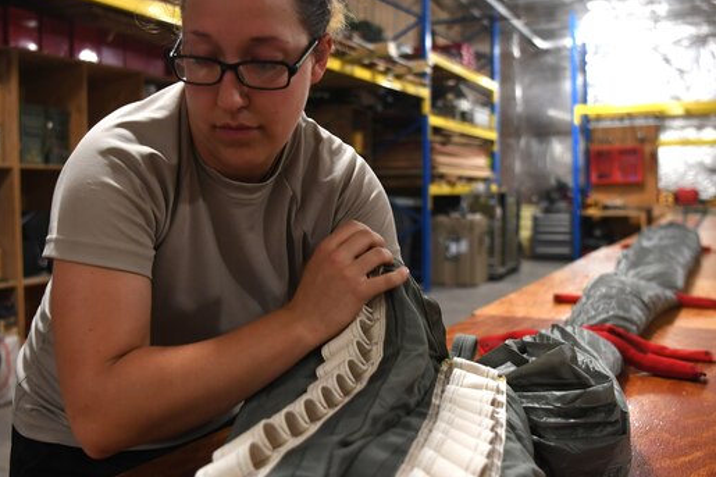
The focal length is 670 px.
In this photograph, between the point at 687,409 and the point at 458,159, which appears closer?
the point at 687,409

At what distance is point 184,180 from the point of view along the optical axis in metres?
1.02

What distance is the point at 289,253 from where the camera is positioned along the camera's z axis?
1.17 metres

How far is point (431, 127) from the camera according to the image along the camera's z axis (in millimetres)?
7116

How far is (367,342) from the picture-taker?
2.93 feet

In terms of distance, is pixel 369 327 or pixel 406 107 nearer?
pixel 369 327

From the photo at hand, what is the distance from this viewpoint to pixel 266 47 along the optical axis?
0.96m

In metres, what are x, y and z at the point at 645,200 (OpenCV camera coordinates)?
(3.79, -0.50, 8.95)

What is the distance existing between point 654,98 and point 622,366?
10.8 meters

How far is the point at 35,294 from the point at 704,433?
375cm

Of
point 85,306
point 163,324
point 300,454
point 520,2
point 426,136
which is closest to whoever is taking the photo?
point 300,454

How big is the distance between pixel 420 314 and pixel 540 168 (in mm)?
10985

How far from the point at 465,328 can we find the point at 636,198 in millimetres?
8170

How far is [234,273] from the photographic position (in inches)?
43.6

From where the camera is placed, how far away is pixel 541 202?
11350mm

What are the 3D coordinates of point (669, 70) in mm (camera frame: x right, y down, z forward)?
(4966, -2691, 10772)

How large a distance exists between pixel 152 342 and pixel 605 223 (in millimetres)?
9403

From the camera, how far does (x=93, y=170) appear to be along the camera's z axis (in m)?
0.90

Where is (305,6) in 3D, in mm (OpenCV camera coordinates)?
(-81, -354, 1005)

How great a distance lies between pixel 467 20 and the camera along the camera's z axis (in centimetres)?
898

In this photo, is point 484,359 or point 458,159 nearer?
point 484,359

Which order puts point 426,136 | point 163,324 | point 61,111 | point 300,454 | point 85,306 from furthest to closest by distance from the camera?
point 426,136
point 61,111
point 163,324
point 85,306
point 300,454

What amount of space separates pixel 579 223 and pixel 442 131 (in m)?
2.62
